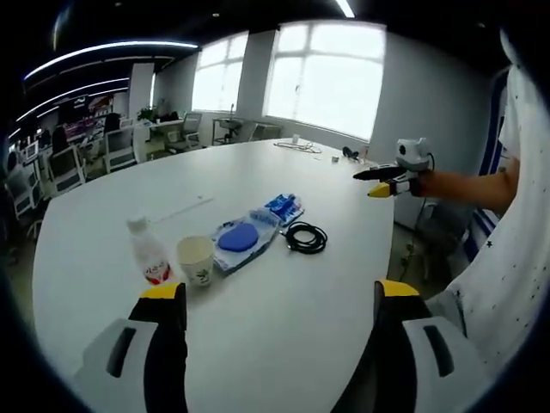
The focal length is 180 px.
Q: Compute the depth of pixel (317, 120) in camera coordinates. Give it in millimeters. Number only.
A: 2344
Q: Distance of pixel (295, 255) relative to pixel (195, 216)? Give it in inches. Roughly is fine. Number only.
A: 12
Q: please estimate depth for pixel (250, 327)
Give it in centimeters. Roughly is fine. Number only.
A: 25
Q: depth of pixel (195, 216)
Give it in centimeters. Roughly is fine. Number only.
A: 48
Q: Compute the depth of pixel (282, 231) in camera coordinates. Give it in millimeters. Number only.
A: 488
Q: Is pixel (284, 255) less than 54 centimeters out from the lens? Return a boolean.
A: true
